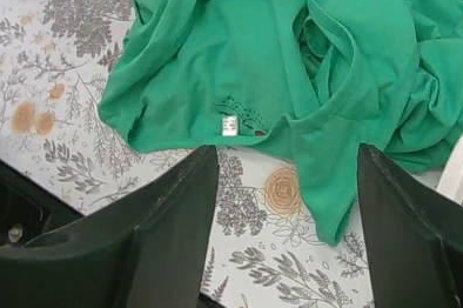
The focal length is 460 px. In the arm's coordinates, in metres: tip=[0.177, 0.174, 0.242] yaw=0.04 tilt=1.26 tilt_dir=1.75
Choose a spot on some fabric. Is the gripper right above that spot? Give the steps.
Fabric: at (335, 49)
Spot straight below the gripper: (409, 221)
Gap right in the picture ~ -0.031 m
Gap up in the picture ~ 0.118 m
Picture right, in the arm's axes = (cos(yaw), sin(yaw)) = (cos(0.04), sin(0.04)) = (0.999, 0.040)
Picture up, in the arm's axes = (-sin(yaw), cos(yaw)) = (-0.040, 0.999)
Move = gap right * picture right + gap up * picture up = -0.031 * (0.999, 0.040) + 0.118 * (-0.040, 0.999) = (-0.036, 0.117) m
Target = tip + move = (0.177, 0.174) + (-0.036, 0.117) = (0.141, 0.291) m
Distance to move = sqrt((-0.036)**2 + 0.117**2) = 0.122 m
Lined up (within 0.02 m)? 0.122 >= 0.02, so no
